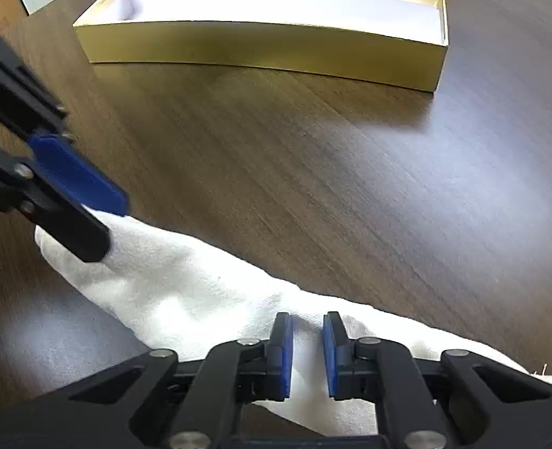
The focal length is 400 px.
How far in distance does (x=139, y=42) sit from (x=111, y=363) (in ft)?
0.86

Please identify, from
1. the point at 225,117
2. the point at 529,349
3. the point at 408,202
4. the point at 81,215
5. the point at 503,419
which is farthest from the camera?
the point at 225,117

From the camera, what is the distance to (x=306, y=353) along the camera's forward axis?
14.7 cm

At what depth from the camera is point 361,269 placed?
22.3 cm

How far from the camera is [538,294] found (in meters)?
0.20

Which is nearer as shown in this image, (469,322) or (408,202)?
(469,322)

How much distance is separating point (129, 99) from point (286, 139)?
0.15m

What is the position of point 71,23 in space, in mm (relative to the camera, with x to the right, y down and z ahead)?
(-259, -248, 408)

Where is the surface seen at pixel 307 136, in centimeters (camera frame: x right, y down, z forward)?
(2.1, -6.1, 27.4)

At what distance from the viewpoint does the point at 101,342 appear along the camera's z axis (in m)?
0.21

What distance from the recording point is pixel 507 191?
0.785ft

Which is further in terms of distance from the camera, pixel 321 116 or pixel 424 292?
pixel 321 116

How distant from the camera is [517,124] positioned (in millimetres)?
267

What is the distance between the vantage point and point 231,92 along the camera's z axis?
11.93 inches

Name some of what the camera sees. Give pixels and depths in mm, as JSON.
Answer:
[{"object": "bag", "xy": [191, 287], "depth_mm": 177}, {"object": "long shallow gold box", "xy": [266, 40], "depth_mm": 284}]

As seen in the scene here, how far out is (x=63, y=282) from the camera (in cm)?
23.5

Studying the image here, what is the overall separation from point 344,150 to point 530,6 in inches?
13.49

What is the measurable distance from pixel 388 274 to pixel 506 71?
23.0 cm
